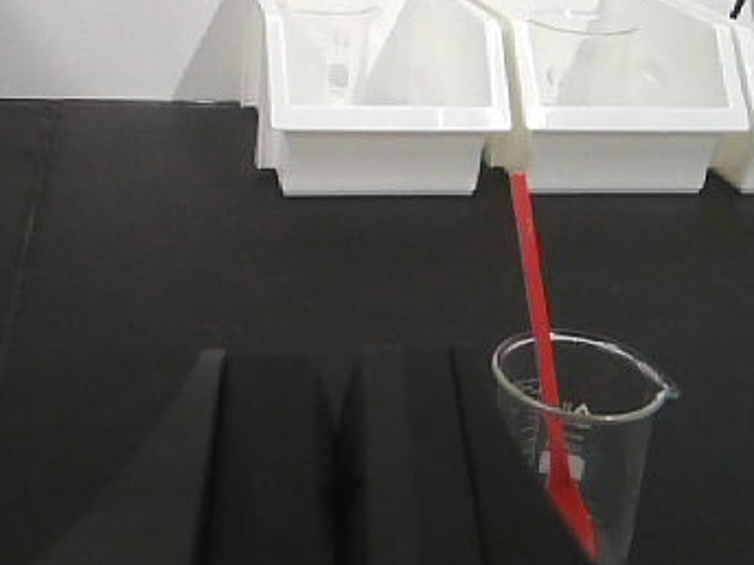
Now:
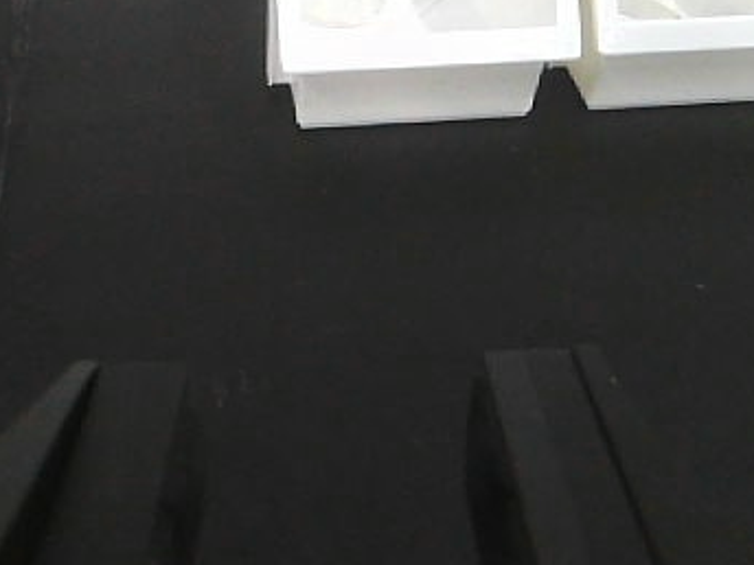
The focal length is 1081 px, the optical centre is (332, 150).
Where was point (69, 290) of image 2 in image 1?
[89, 276]
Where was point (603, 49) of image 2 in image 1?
[530, 126]
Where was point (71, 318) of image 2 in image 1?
[91, 291]
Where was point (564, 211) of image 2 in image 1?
[504, 246]
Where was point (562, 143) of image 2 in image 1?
[499, 212]
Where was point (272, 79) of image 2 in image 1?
[261, 164]
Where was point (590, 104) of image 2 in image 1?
[524, 187]
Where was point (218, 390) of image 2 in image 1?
[215, 333]
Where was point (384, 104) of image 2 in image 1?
[353, 174]
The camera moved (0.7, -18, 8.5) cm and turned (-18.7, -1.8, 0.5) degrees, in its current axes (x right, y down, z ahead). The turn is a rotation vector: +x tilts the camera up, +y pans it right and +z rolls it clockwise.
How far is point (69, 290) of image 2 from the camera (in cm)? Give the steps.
Match in image 1: (89, 276)
Lens distortion: small
Without the rotation = (89, 276) rotated by (18.7, 1.8, -0.5) degrees = (121, -78)
Parallax in y = -78 - 290 = -368 px
Pixels from centre = -78 - 150 = -228 px
Depth = (focal length * move down - pixels from centre * move ahead) / parallax = (1081 * (-18) - (-228) * 8.5) / (-368) = (-19458 - (-1938)) / (-368) = -17520 / (-368) = 47.6 cm
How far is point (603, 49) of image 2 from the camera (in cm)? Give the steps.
Match in image 1: (530, 126)
Lens distortion: small
Without the rotation = (530, 126) rotated by (18.7, 1.8, -0.5) degrees = (578, -246)
Parallax in y = -246 - 49 = -295 px
Pixels from centre = -246 - 150 = -396 px
Depth = (focal length * move down - pixels from centre * move ahead) / parallax = (1081 * (-18) - (-396) * 8.5) / (-295) = (-19458 - (-3366)) / (-295) = -16092 / (-295) = 54.5 cm
